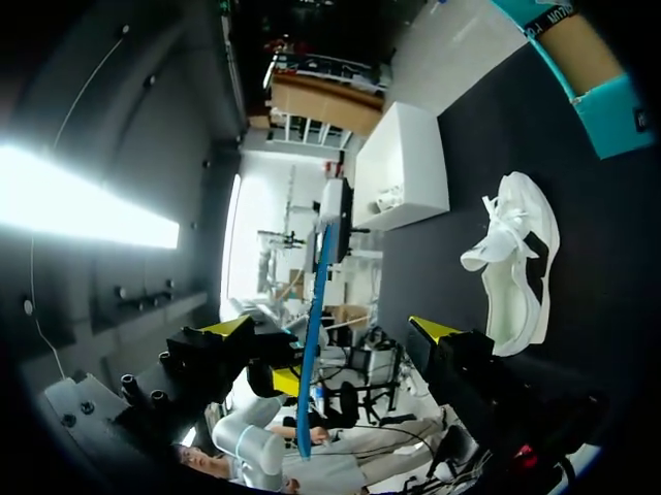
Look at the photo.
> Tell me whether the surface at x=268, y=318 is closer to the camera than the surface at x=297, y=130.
Yes
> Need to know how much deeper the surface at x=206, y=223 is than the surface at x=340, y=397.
2.44 m
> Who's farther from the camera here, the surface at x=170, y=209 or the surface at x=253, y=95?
The surface at x=253, y=95
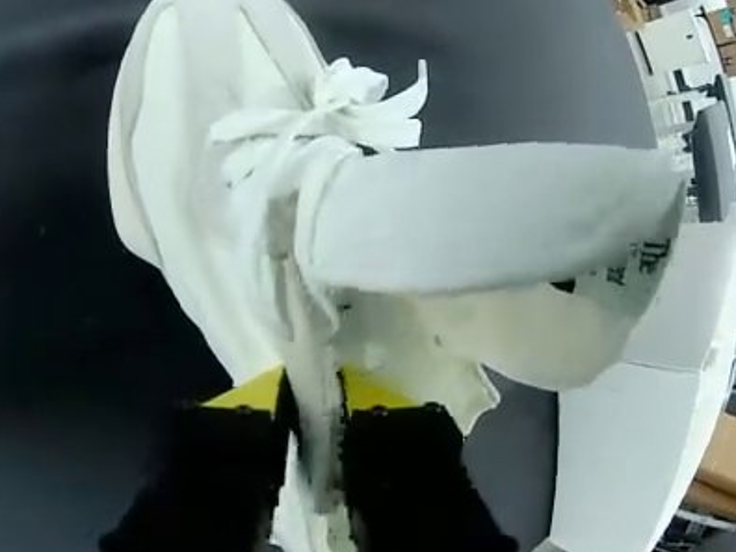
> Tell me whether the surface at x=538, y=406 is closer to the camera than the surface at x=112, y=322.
No
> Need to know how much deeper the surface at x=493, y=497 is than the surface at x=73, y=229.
0.17 m
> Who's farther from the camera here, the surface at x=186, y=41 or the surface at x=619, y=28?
The surface at x=619, y=28
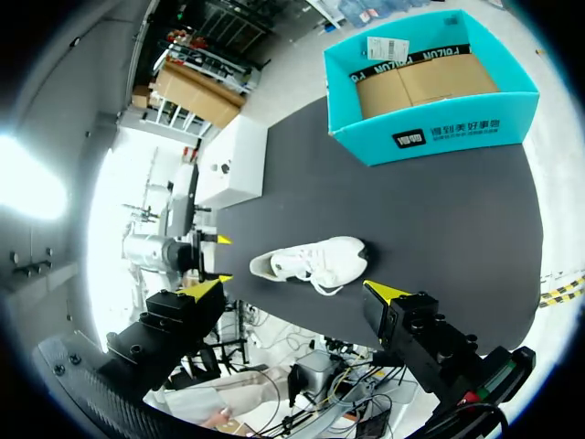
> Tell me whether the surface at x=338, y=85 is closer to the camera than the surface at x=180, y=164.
Yes
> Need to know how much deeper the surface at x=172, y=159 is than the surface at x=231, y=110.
1.28 m
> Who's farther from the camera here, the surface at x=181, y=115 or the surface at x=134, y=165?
The surface at x=181, y=115
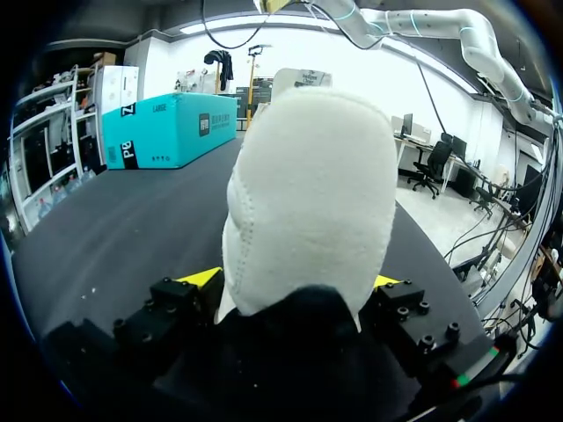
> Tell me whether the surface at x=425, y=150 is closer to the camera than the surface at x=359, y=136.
No
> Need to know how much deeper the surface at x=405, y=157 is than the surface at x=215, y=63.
0.69 m
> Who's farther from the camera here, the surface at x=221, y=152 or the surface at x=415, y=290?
The surface at x=221, y=152
